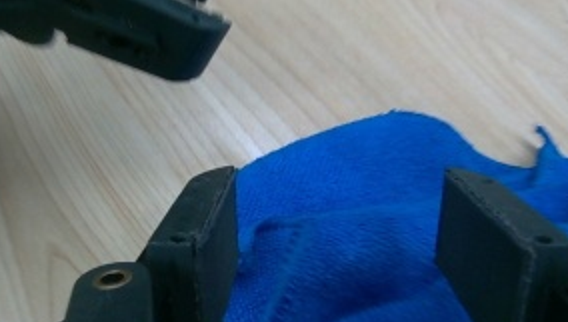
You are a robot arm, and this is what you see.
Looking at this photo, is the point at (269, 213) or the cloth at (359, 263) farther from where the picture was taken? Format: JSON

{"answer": "point at (269, 213)"}

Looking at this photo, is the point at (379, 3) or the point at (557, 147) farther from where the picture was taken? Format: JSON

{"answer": "point at (379, 3)"}

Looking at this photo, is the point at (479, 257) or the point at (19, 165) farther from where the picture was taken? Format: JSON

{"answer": "point at (19, 165)"}

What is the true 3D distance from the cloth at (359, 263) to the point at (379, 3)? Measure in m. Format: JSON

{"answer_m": 0.175}

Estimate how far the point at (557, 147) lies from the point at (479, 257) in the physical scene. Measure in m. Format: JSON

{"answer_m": 0.143}

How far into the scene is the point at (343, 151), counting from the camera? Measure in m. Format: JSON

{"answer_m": 0.176}

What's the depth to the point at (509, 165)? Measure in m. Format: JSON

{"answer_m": 0.188}

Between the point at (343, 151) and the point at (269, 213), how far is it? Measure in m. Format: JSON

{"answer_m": 0.040}

